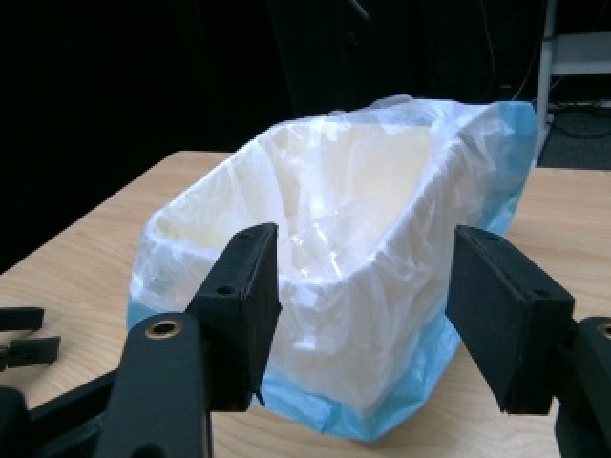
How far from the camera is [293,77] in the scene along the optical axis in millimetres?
1378

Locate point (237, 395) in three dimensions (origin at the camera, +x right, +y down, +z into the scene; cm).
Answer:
(-1.2, 3.1, 7.7)

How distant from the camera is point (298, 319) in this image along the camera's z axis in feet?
0.602

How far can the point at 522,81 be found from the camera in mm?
1818

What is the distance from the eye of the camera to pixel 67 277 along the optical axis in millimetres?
516

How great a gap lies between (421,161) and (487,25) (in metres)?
1.834

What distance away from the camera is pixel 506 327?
7.3 centimetres

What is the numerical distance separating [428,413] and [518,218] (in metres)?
0.217

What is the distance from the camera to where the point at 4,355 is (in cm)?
36.5

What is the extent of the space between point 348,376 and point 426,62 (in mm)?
2045

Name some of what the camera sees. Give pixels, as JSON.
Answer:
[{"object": "bin", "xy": [346, 268]}]

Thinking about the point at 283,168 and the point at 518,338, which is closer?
the point at 518,338

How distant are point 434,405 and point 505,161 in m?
0.165

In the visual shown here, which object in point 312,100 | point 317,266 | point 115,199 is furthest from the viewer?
point 312,100

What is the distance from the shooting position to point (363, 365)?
187mm

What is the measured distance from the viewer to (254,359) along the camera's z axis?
0.080 m

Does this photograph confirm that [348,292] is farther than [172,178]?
No

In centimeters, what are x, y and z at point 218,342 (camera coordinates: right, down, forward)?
(-1.5, 2.0, 7.4)
